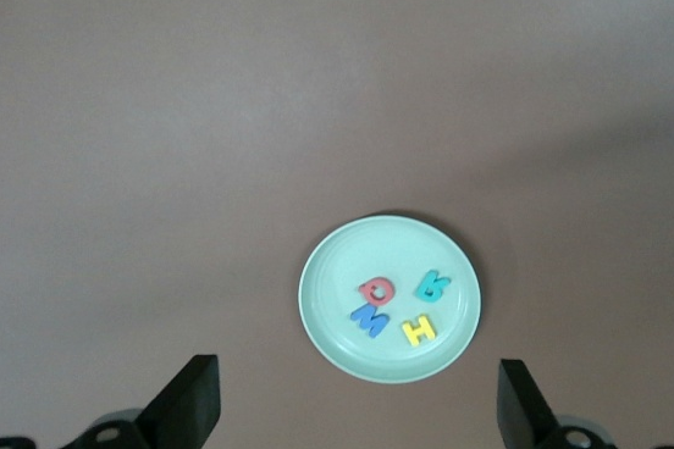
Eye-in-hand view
Tell me the width of the mint green plate at x=394, y=248 in the real world. -> 202 mm
Please tell me the depth of the mint green plate at x=394, y=248 as seen from the camera. -> 526 mm
